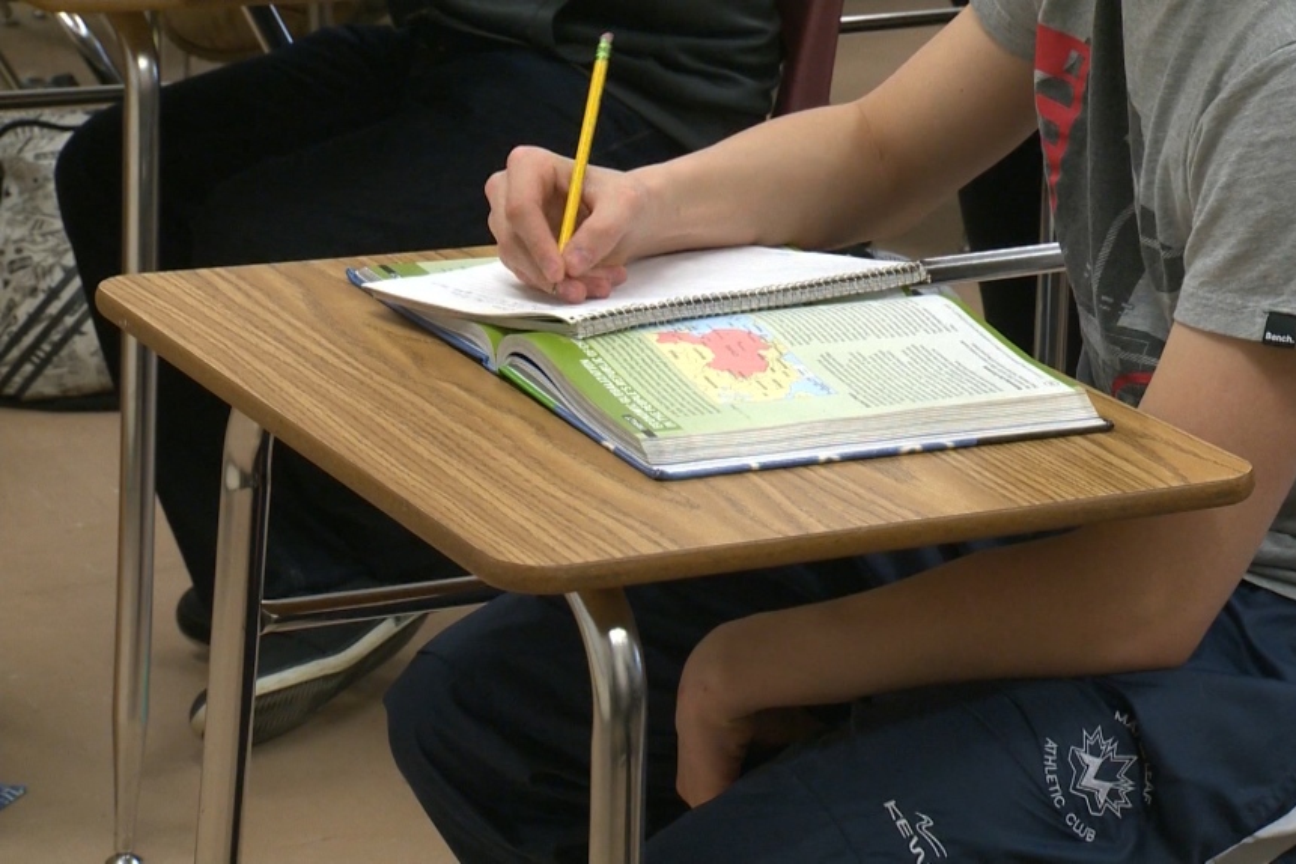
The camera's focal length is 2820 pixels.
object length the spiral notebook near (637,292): 0.9 ft
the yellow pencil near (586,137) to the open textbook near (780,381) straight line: 0.7 ft
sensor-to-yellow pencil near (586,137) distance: 4.5 ft
